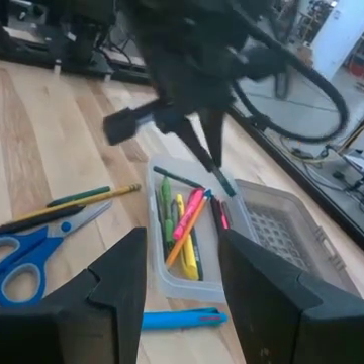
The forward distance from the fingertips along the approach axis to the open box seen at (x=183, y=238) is 24.1 centimetres.
